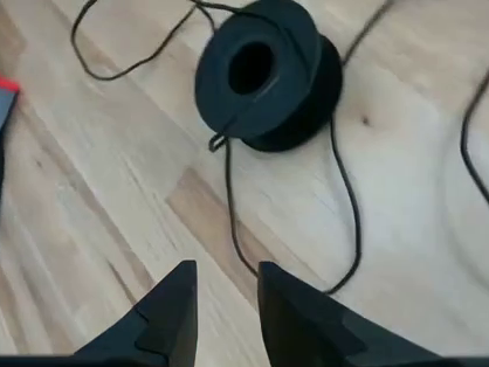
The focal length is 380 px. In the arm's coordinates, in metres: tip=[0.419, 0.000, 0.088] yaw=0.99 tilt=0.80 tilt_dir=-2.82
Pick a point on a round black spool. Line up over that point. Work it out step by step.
Round black spool: at (270, 63)
Going straight down, the gripper lands at: (336, 265)
Error right in the image ≈ -0.018 m
Error up in the image ≈ 0.095 m
Image right, in the arm's axes = (cos(yaw), sin(yaw)) = (cos(0.99), sin(0.99)) = (0.549, 0.836)
Image up, in the arm's axes = (-sin(yaw), cos(yaw)) = (-0.836, 0.549)
Move = error right × image right + error up × image up = -0.018 × (0.549, 0.836) + 0.095 × (-0.836, 0.549) = (-0.089, 0.037) m
Target = tip + move = (0.419, 0.000) + (-0.089, 0.037) = (0.330, 0.037) m
Length of the move = √((-0.089)² + 0.037²) = 0.096 m
Lined up already (within 0.02 m)? 0.096 ≥ 0.02, so no
